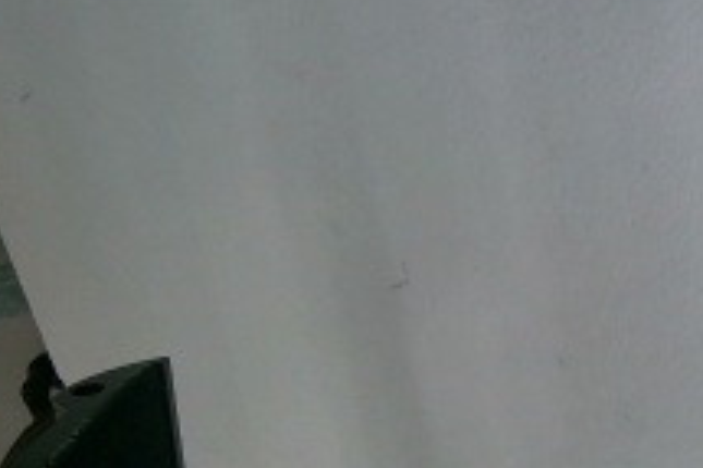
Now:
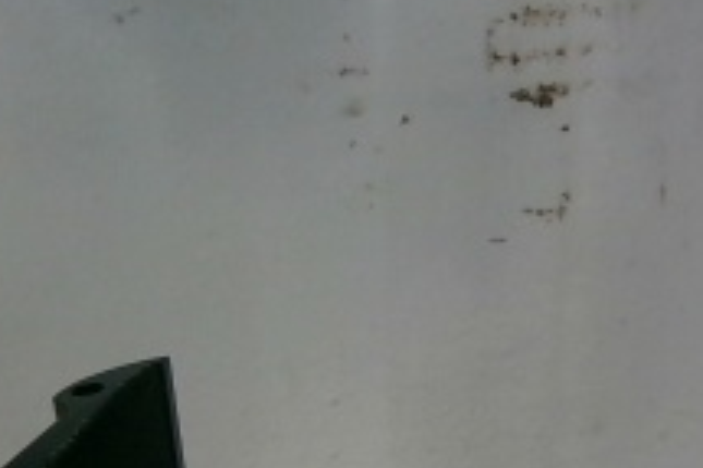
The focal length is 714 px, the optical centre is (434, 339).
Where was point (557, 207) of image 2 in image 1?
out of view
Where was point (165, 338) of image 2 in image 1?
out of view
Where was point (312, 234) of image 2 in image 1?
out of view
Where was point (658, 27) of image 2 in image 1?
out of view
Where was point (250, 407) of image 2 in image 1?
out of view
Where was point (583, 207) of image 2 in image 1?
out of view
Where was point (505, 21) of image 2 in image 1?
out of view
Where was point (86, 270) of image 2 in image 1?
out of view
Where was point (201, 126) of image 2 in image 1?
out of view
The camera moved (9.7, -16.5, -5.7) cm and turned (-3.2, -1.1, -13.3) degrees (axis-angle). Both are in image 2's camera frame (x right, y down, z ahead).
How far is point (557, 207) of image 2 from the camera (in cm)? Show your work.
In image 1: out of view, so can't triangulate
Depth ~ 21.6 cm
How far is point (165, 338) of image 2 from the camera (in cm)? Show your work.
In image 1: out of view, so can't triangulate
Depth ~ 22.3 cm
